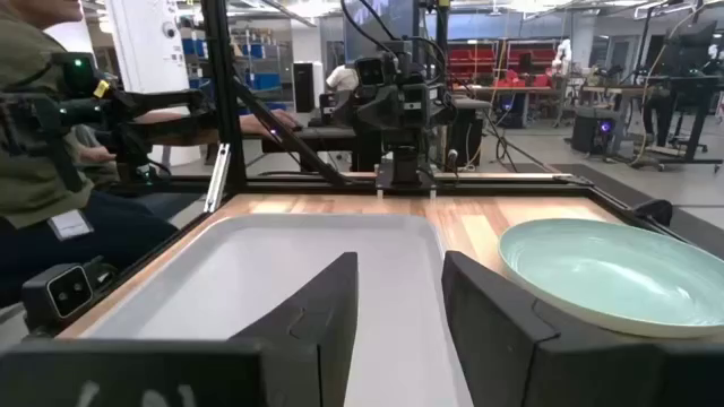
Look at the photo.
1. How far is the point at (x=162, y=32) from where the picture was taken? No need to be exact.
about 3516 mm
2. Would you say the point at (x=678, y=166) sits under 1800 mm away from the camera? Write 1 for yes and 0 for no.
0
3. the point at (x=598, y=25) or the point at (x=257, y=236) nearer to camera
the point at (x=257, y=236)
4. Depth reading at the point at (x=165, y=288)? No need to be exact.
about 424 mm
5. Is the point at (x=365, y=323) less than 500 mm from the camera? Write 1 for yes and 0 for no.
1
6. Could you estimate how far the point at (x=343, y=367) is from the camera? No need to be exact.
about 84 mm
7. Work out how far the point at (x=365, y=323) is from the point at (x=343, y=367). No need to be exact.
about 302 mm
